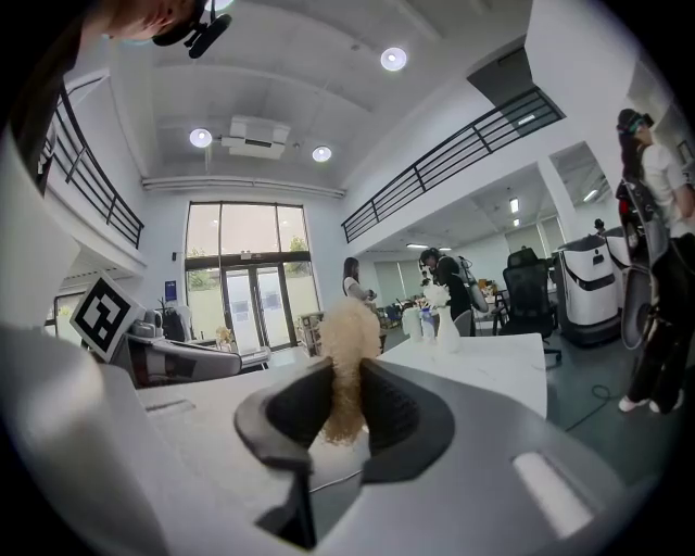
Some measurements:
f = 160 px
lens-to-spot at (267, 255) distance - 4.25 meters
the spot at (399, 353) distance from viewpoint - 0.78 meters
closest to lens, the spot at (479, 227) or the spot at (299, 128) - The spot at (299, 128)
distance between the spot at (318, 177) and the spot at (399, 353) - 5.91 meters
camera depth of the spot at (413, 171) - 3.34 meters
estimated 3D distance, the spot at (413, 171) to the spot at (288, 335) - 5.17 meters
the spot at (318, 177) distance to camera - 5.10 meters
